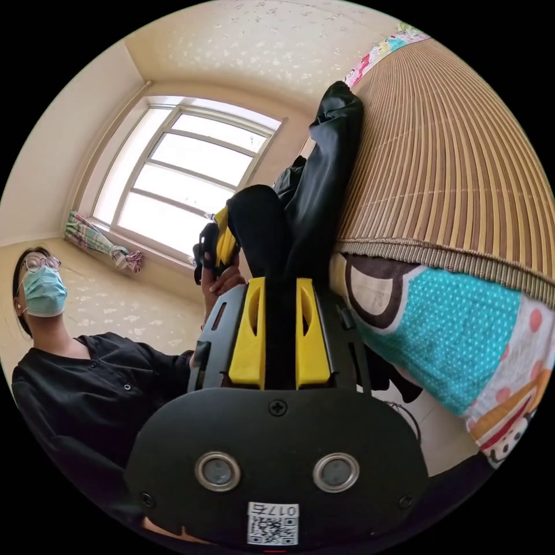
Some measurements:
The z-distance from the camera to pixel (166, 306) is 1.2 m.
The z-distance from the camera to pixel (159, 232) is 1.4 m.
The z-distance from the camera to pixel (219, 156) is 1.3 m.
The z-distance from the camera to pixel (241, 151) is 1.3 m.
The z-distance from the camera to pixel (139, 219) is 1.3 m.
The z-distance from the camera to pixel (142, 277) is 1.3 m.
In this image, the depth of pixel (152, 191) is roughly 1.3 m.
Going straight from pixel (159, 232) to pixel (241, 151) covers 1.2 m.
